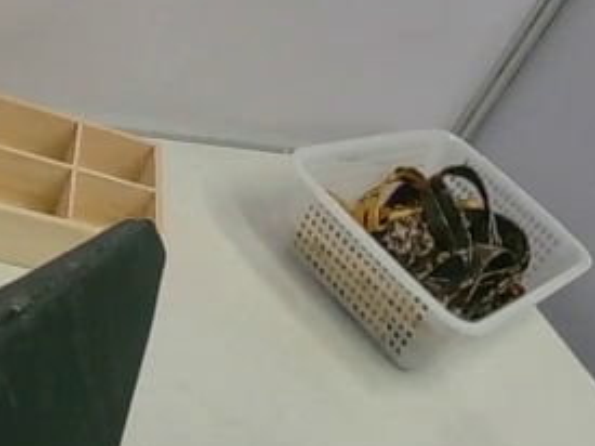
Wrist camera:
Comparing the spot at (440, 239) with the spot at (299, 347), the nearer to the camera is the spot at (299, 347).
Relative to the camera, the spot at (407, 40) sits at a depth of 105.9 centimeters.
Measured from the camera, the spot at (247, 386) is 73.2 centimeters away.
The range from the camera to the spot at (299, 16) is 95.7 centimeters.
The scene depth at the spot at (143, 243) is 14.8 centimeters.
The camera sees the spot at (559, 325) at a depth of 111.1 centimeters.
